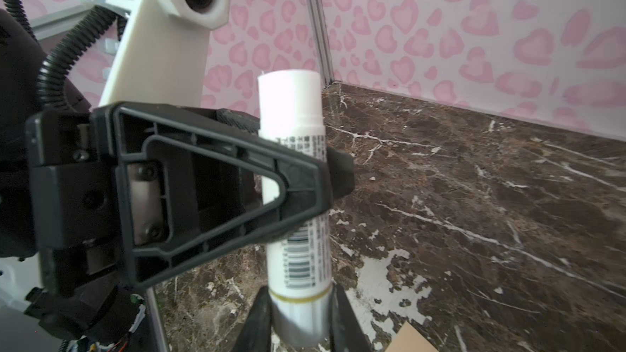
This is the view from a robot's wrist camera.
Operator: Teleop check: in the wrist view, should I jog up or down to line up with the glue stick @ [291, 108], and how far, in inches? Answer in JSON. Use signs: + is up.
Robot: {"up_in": 2.4}
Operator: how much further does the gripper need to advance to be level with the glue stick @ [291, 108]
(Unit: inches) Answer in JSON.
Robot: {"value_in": 0.6}
